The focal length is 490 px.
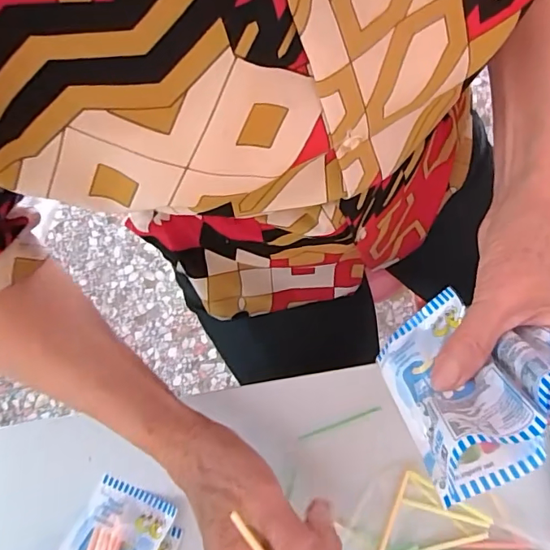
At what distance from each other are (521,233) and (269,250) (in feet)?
0.70

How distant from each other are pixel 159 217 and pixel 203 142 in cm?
20.5

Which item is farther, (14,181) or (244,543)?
(244,543)

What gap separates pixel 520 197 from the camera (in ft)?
0.81

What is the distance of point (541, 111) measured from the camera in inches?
10.14

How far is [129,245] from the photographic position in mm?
1162

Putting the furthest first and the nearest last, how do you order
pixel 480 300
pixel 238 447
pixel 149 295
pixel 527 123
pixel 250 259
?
1. pixel 149 295
2. pixel 250 259
3. pixel 238 447
4. pixel 527 123
5. pixel 480 300

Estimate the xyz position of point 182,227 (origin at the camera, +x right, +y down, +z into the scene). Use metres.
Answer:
(-0.074, -0.042, 0.414)

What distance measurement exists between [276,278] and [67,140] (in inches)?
10.91

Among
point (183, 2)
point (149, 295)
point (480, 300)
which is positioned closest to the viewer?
point (183, 2)

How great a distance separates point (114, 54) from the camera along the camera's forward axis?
0.20m

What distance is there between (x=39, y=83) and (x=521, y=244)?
0.23m

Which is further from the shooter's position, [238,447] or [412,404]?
[238,447]

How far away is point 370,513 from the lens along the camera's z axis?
0.35 meters

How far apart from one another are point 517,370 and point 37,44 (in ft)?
0.79

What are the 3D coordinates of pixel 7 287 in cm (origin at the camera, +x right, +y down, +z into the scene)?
(-16.6, 0.5, 33.4)

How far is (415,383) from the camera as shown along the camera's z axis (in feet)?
0.81

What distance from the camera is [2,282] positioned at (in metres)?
0.34

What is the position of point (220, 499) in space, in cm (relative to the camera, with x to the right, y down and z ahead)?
(-2.7, 12.2, 28.6)

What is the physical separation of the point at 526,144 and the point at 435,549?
0.27 metres

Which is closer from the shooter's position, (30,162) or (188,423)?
(30,162)

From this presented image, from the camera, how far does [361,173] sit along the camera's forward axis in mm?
284

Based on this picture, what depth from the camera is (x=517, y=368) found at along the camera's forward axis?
0.690 feet
